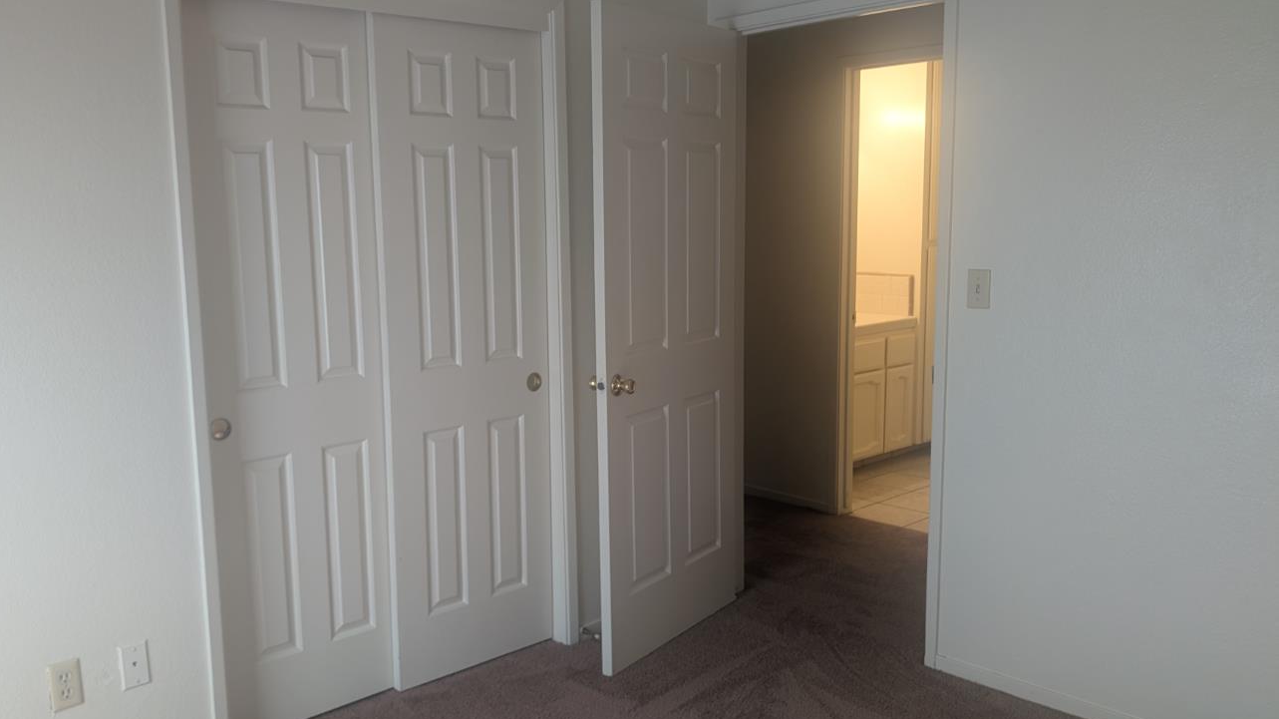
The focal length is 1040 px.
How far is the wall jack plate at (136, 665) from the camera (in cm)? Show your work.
Opposite edges: (132, 644), (136, 688)
Real size ~ 11.0 cm
Size in pixels = sqrt((136 - 132)**2 + (688 - 644)**2) = 44 px
Depth = focal length * real size / size in pixels = 1040 * 11.0 / 44 = 260.0 cm
